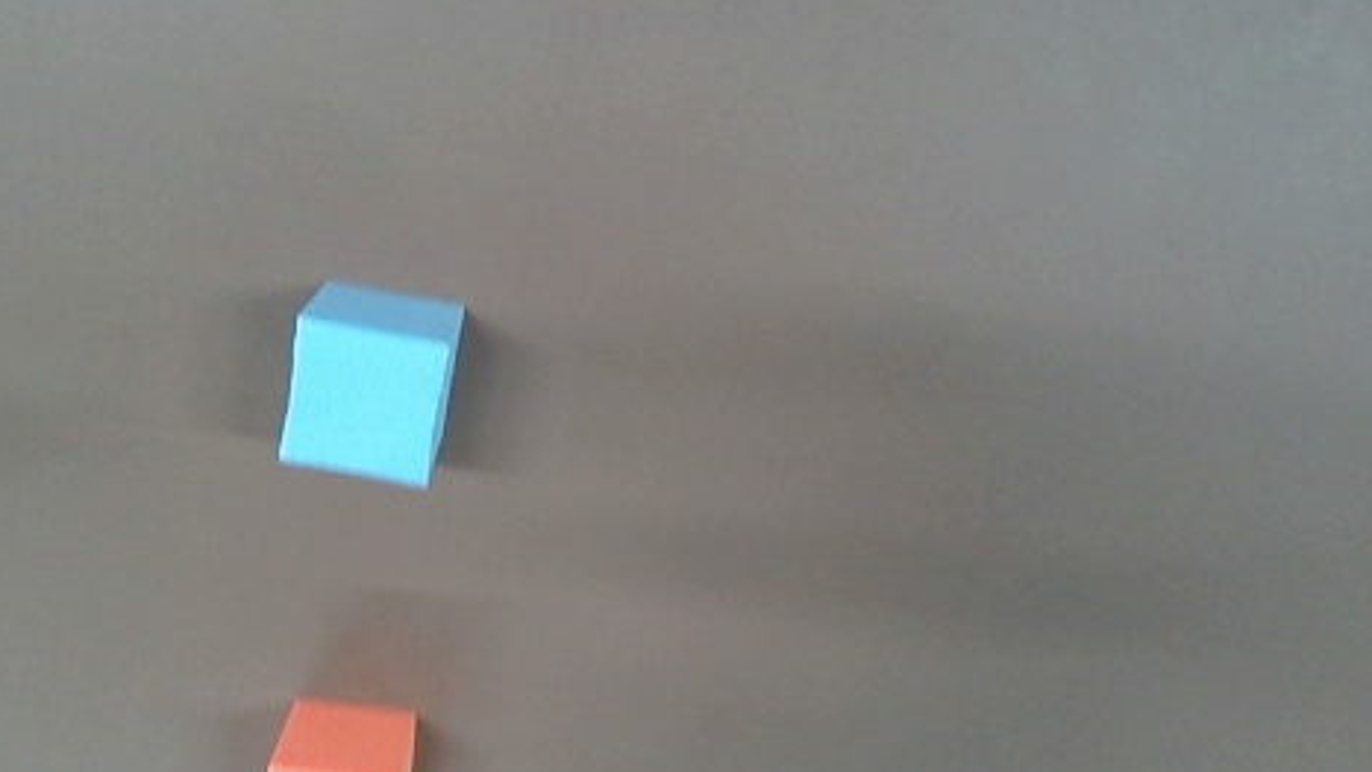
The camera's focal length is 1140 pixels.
Prompt: To slide the orange block located at (345, 755) toward the centre of the photo, which side of it should I push, left or right?
Response: left

Prompt: Treating the picture as a map oriented with south at the top, which is further south: the sky-blue block located at (377, 350) or the orange block located at (345, 755)?
Response: the sky-blue block

